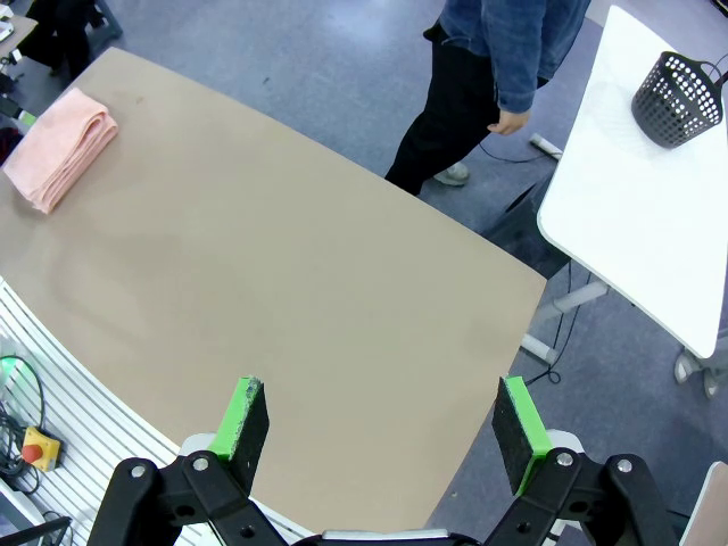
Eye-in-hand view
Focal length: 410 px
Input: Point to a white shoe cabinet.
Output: white shoe cabinet not found
Input: Can you see the towel?
Output: yep
